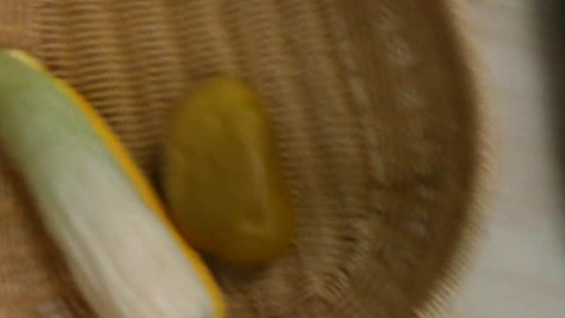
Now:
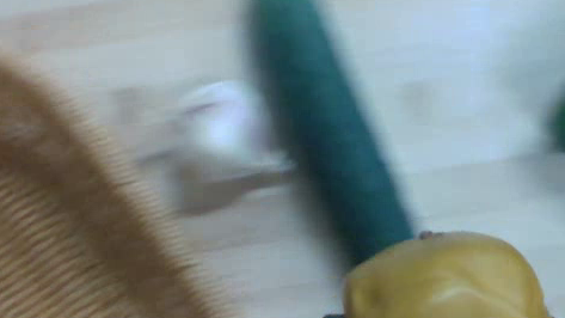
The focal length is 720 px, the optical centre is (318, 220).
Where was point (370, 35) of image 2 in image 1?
out of view
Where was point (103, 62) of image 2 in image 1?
out of view
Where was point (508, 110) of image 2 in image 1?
out of view
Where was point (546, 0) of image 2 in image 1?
out of view
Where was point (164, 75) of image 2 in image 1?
out of view
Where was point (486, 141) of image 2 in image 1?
out of view
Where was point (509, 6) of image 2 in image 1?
out of view
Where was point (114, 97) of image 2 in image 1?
out of view
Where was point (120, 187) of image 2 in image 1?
out of view
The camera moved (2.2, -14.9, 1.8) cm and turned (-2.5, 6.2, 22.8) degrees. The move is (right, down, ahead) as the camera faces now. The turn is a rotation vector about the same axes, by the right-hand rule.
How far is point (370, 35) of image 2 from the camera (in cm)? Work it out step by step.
In image 1: out of view, so can't triangulate
Depth by eye ≈ 37.9 cm
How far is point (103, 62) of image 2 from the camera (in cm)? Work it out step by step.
In image 1: out of view, so can't triangulate
Depth by eye ≈ 38.3 cm
